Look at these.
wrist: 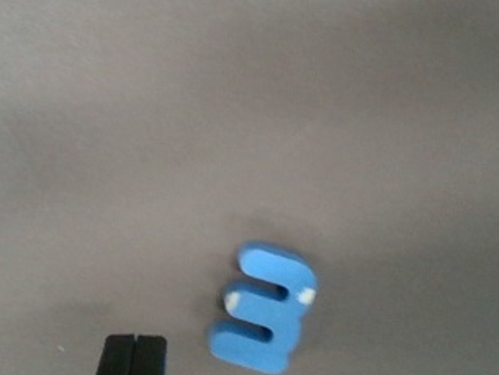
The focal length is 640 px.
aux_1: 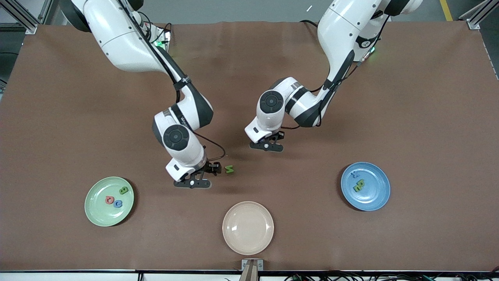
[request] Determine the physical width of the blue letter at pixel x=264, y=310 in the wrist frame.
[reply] 2.5cm
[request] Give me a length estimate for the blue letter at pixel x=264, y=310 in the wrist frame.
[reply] 3.8cm
